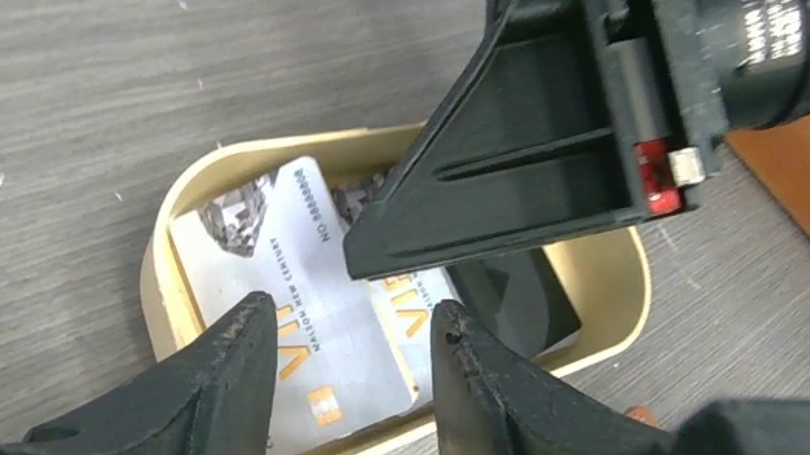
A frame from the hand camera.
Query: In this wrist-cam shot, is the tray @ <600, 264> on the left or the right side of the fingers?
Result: right
